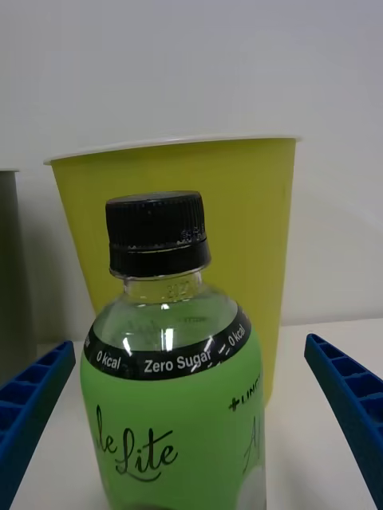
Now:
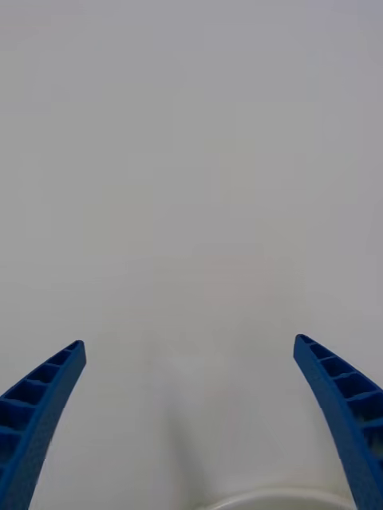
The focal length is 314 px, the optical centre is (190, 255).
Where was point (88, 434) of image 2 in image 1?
[80, 92]
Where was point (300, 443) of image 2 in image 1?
[213, 123]
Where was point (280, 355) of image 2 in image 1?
[214, 64]
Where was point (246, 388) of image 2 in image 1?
[189, 78]
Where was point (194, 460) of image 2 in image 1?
[146, 124]
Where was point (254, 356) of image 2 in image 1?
[199, 59]
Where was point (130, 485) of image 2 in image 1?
[100, 137]
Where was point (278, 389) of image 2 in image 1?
[208, 83]
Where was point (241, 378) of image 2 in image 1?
[188, 70]
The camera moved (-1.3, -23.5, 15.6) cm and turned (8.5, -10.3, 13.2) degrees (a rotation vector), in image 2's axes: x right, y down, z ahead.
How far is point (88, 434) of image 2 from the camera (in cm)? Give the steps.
Same point in image 1: (80, 92)
Lens distortion: small
Without the rotation = (80, 92) rotated by (-8.5, 10.3, -13.2) degrees = (119, 173)
Disparity in y = 173 - 434 = -261 px
Pixels from centre = 173 - 255 = -82 px
Depth = (focal length * move down - pixels from centre * move ahead) / disparity = (314 * (-23.5) - (-82) * 15.6) / (-261) = (-7379 - (-1279.2)) / (-261) = -6099.8 / (-261) = 23.4 cm
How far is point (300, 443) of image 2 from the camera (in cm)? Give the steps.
Same point in image 1: (213, 123)
Lens distortion: small
Without the rotation = (213, 123) rotated by (-8.5, 10.3, -13.2) degrees = (243, 165)
Disparity in y = 165 - 443 = -278 px
Pixels from centre = 165 - 255 = -90 px
Depth = (focal length * move down - pixels from centre * move ahead) / disparity = (314 * (-23.5) - (-90) * 15.6) / (-278) = (-7379 - (-1404)) / (-278) = -5975 / (-278) = 21.5 cm
